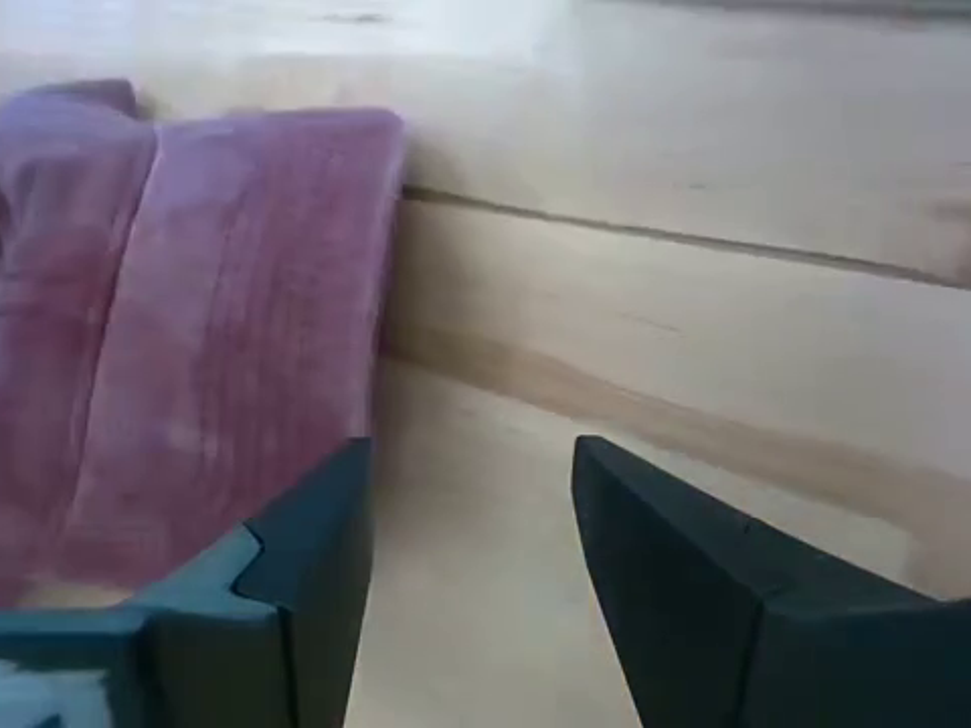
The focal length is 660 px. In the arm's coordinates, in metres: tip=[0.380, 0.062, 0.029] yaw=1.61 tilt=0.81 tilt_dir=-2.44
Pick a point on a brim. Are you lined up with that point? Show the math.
Brim: pixel (185, 304)
Spot straight below the gripper: (578, 491)
Error right in the image ≈ -0.092 m
Error up in the image ≈ 0.050 m
Image right, in the arm's axes = (cos(yaw), sin(yaw)) = (cos(1.61), sin(1.61)) = (-0.039, 0.999)
Image up, in the arm's axes = (-sin(yaw), cos(yaw)) = (-0.999, -0.039)
Move = error right × image right + error up × image up = -0.092 × (-0.039, 0.999) + 0.050 × (-0.999, -0.039) = (-0.046, -0.094) m
New position = tip + move = (0.380, 0.062) + (-0.046, -0.094) = (0.334, -0.032) m
Distance to move = √((-0.046)² + (-0.094)²) = 0.105 m
Lined up (within 0.02 m)? 0.105 ≥ 0.02, so no
